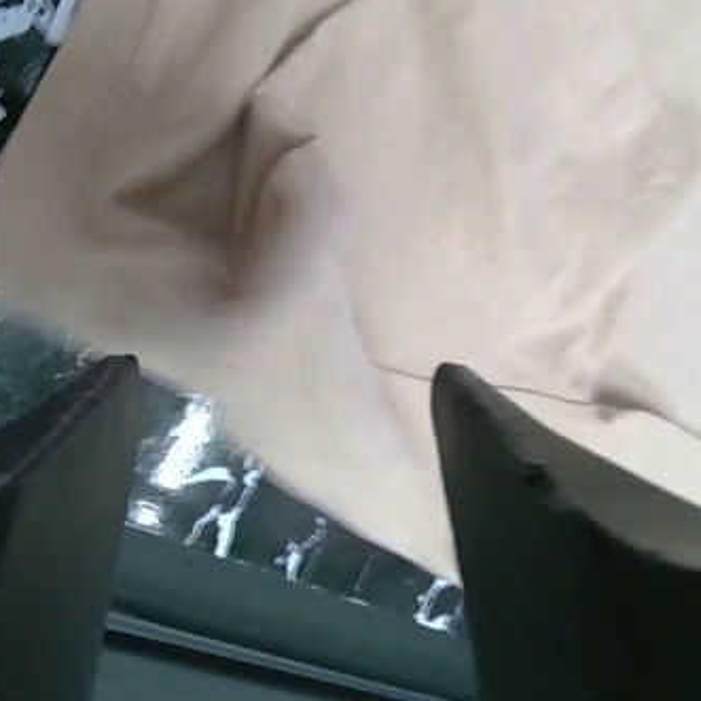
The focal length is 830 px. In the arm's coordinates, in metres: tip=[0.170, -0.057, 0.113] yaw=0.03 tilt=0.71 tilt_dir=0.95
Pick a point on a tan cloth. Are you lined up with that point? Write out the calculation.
Tan cloth: at (551, 75)
Going straight down, the gripper lands at: (121, 235)
Gap right in the picture ≈ 0.156 m
Gap up in the picture ≈ 0.041 m
Picture right, in the arm's axes = (cos(yaw), sin(yaw)) = (cos(0.03), sin(0.03)) = (1.000, 0.030)
Picture up, in the arm's axes = (-sin(yaw), cos(yaw)) = (-0.030, 1.000)
Move = gap right · picture right + gap up · picture up = 0.156 · (1.000, 0.030) + 0.041 · (-0.030, 1.000) = (0.155, 0.046) m
New position = tip + move = (0.170, -0.057) + (0.155, 0.046) = (0.325, -0.011) m
Length of the move = √(0.155² + 0.046²) = 0.162 m
Lined up (within 0.02 m)? 0.162 ≥ 0.02, so no
